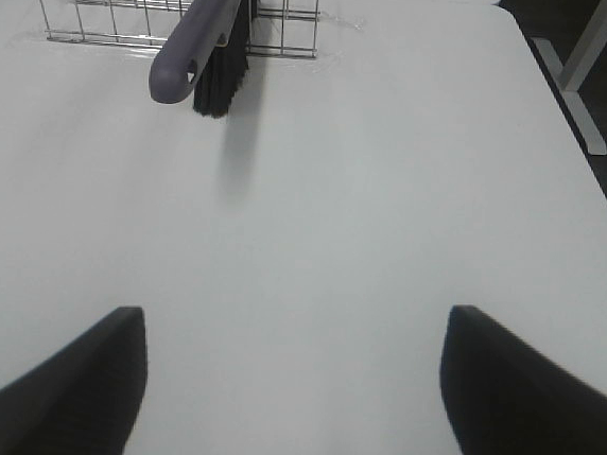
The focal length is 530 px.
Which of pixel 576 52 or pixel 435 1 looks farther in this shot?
pixel 576 52

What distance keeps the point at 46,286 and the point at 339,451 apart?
9.30 inches

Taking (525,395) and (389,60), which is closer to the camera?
(525,395)

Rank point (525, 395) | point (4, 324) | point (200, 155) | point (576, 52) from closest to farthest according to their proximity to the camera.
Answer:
1. point (525, 395)
2. point (4, 324)
3. point (200, 155)
4. point (576, 52)

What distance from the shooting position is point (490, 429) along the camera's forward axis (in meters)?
0.100

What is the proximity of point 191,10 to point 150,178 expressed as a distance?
0.481ft

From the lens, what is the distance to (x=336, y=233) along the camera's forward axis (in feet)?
1.452

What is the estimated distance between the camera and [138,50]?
0.580 meters

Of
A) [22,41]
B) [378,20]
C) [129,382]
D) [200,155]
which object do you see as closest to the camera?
[129,382]

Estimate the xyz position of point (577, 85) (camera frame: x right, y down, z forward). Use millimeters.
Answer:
(891, -463, 1741)

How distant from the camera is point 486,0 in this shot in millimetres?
710

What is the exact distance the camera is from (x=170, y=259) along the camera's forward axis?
1.354 feet

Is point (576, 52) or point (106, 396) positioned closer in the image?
point (106, 396)

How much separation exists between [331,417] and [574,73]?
1714 millimetres

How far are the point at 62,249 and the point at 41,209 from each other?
0.047 meters

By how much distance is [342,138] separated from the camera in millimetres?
517

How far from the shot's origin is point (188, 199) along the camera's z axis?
1.484ft

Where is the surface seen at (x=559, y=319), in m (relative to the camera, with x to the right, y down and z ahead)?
(0.193, 0.069, 0.409)

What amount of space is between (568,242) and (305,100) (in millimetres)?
281

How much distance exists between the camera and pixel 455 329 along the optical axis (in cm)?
11.4

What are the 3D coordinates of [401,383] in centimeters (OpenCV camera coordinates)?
(6.6, 10.5, 36.6)

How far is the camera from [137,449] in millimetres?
327
